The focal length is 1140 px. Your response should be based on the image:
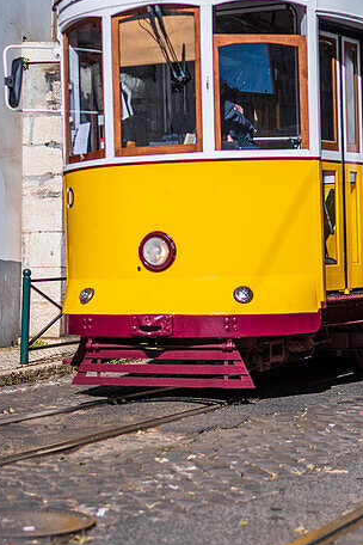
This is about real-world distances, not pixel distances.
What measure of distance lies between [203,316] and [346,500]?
3318mm

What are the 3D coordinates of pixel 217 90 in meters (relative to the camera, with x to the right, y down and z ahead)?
(0.30, -1.48, 9.23)

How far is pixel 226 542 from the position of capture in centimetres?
507

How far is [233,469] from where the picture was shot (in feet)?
21.9

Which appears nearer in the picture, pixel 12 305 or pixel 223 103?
pixel 223 103

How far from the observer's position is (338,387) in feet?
34.8

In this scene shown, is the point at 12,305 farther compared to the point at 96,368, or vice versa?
the point at 12,305

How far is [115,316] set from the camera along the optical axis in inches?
369

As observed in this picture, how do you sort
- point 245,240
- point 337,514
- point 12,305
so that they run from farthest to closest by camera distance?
point 12,305, point 245,240, point 337,514

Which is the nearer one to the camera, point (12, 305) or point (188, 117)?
point (188, 117)

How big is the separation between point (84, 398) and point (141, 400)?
60 cm

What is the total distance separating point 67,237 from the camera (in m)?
10.3

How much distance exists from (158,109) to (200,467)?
3690 millimetres

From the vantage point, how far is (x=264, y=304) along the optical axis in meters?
9.14

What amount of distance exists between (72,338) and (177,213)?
731 cm

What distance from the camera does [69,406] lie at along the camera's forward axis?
9.44 m

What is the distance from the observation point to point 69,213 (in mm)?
10141

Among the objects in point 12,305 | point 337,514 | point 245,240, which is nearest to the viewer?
point 337,514

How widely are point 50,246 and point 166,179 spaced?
664cm

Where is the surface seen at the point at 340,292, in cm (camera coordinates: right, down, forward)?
(137, 16, 994)

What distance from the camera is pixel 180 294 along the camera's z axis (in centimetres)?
916

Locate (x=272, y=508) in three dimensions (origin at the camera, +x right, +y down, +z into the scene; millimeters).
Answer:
(445, 1155, 5716)

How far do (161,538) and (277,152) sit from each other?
15.7ft
